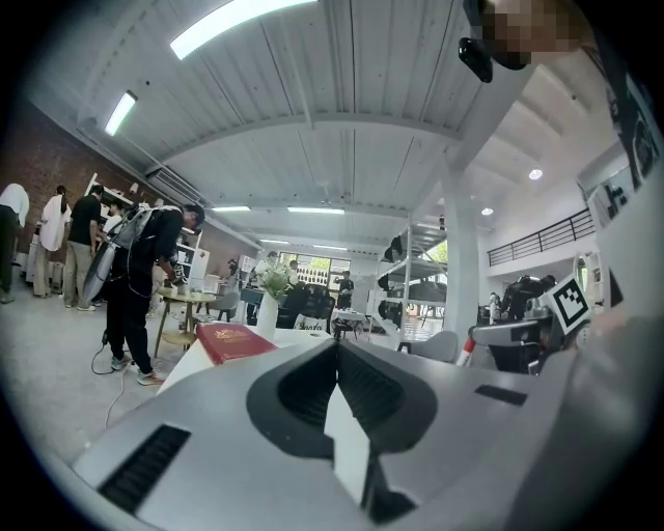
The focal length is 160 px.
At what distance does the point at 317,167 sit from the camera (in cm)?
232.5

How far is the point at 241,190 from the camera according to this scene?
10.211 feet

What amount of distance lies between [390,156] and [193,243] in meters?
4.78

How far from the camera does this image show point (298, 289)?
2069 mm

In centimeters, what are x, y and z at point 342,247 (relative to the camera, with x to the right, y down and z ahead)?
(23.5, -49.3, 445.7)

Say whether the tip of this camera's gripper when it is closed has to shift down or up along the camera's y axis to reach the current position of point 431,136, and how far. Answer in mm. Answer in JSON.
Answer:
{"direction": "up", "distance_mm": 1453}

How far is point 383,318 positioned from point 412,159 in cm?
242.9

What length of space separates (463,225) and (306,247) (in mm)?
3949

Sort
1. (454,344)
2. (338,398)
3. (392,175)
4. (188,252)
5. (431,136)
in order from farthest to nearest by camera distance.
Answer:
(188,252) > (392,175) > (431,136) > (454,344) > (338,398)

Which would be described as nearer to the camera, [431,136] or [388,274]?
[431,136]

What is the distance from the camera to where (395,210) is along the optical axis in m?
3.17

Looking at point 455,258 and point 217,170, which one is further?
point 217,170

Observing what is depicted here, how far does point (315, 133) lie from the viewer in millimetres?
1683

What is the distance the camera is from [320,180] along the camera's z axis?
2.35m

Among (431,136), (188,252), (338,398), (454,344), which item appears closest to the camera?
(338,398)

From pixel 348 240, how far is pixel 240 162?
3.21m

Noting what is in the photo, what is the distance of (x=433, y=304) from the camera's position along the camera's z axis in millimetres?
1516

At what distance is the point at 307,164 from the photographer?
2275 millimetres

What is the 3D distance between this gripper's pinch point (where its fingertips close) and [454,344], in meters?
1.39

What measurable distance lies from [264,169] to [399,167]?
2.31m

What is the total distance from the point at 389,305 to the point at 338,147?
237.8cm

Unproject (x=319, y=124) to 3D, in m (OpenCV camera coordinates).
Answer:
(-0.172, -1.538, 1.383)

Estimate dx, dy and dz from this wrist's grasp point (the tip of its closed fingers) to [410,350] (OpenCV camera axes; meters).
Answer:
(0.707, 0.758, 1.183)

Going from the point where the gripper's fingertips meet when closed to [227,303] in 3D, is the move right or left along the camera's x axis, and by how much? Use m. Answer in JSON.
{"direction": "left", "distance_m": 1.218}

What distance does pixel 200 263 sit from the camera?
3.48 m

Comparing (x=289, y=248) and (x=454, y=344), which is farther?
(x=289, y=248)

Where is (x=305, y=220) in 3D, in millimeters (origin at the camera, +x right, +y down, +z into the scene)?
(-820, -1246, 4282)
